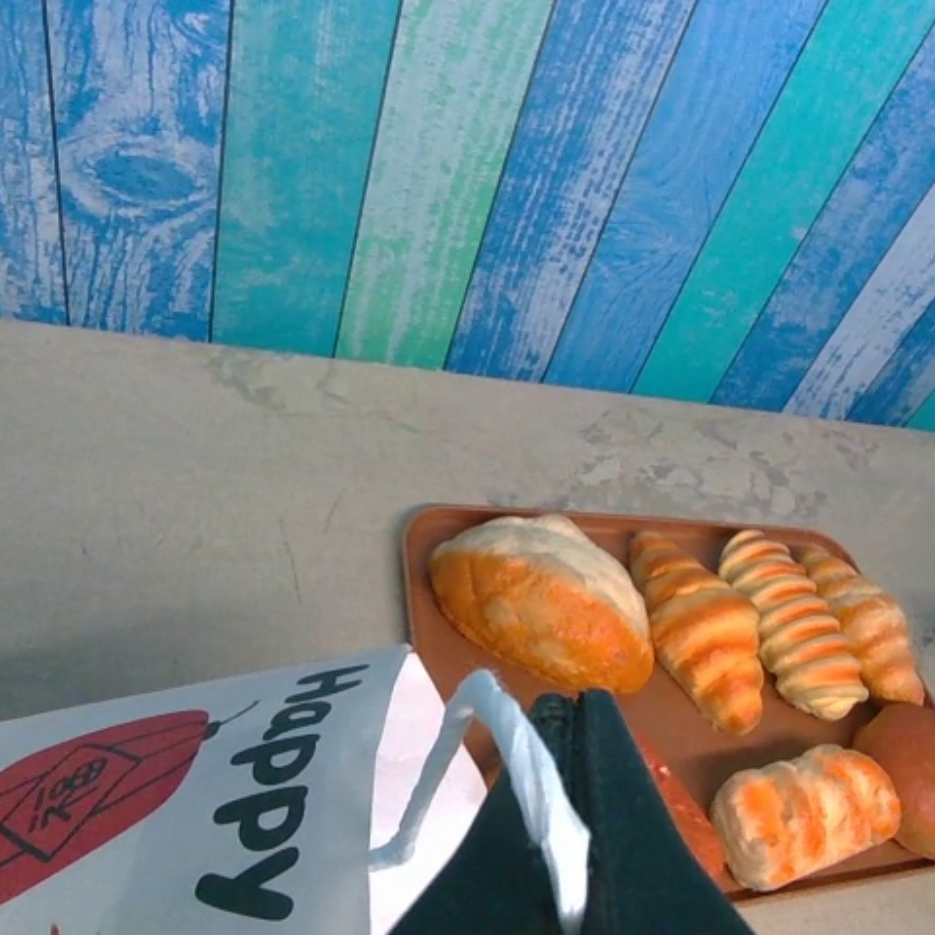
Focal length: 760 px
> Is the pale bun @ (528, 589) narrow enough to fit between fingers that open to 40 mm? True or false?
False.
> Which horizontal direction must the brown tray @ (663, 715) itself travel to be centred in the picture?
Left.
